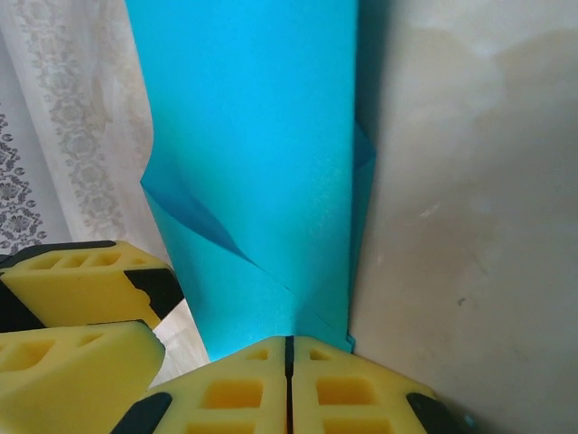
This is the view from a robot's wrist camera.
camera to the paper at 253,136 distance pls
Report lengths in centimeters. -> 8.0
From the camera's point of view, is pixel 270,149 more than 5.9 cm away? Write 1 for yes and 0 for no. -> 1
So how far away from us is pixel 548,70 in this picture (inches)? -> 1.5
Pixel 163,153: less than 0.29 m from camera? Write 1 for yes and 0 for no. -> 1
